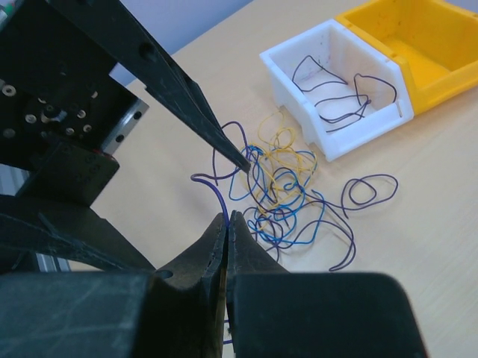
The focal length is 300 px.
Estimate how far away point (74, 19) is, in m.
0.121
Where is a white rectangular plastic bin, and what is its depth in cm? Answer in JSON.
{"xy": [344, 56], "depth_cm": 42.8}
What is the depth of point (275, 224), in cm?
36.0
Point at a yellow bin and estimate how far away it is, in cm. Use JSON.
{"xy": [429, 36], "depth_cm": 43.0}
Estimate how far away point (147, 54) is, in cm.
14.4
